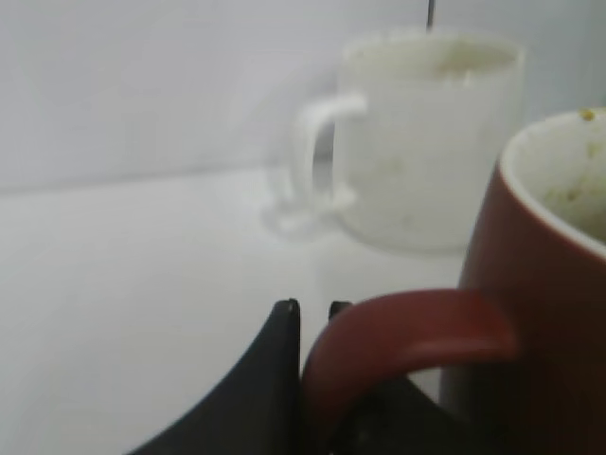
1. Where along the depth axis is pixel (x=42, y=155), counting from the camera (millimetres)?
About 274 millimetres from the camera.
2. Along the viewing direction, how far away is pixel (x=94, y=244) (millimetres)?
Roughly 237 millimetres.
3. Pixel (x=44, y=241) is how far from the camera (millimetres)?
Estimated at 240 millimetres.
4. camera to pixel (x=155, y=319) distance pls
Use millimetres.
Looks like 191 millimetres.
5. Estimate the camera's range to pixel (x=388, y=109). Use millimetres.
Roughly 190 millimetres from the viewpoint.
